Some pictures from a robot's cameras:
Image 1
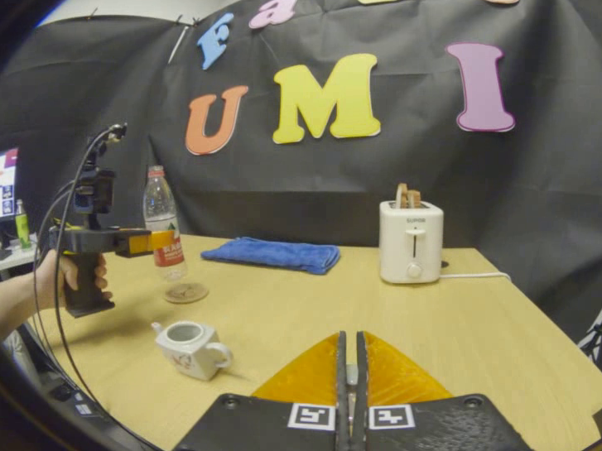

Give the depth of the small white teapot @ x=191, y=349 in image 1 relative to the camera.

0.220 m

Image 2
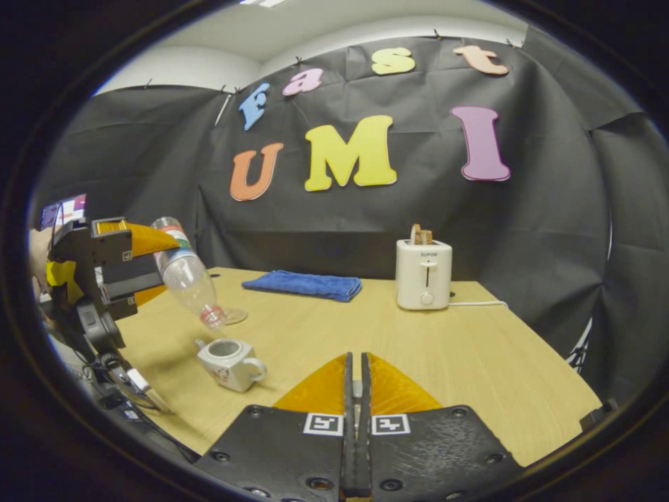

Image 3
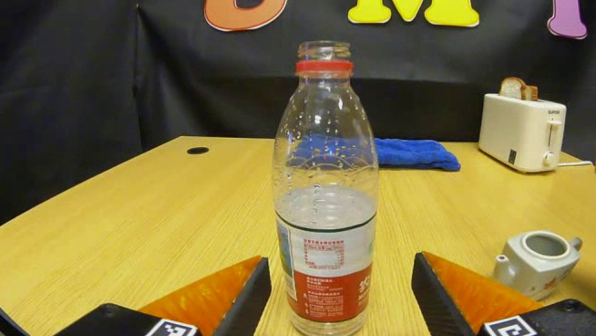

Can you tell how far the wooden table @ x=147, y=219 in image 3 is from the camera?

0.344 m

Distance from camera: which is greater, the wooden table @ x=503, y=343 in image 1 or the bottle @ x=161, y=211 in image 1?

The bottle

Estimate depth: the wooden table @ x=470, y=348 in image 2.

0.264 m

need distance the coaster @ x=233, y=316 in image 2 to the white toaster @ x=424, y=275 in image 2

0.427 m

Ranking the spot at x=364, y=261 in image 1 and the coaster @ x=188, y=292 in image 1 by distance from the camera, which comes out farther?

The spot at x=364, y=261 in image 1

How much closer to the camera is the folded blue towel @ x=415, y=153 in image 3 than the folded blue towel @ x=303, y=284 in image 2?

0.116 m

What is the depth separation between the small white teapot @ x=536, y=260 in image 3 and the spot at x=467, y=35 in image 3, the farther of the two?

0.383 m

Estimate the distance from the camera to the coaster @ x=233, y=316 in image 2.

0.437 m

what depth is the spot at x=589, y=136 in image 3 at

0.494 m

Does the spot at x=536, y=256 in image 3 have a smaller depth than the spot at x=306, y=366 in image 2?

Yep

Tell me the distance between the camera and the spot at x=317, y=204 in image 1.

0.746 m

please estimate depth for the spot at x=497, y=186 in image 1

0.508 m

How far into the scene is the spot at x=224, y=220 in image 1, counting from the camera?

0.912 m

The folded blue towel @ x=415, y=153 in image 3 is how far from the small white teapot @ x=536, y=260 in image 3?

0.380 m

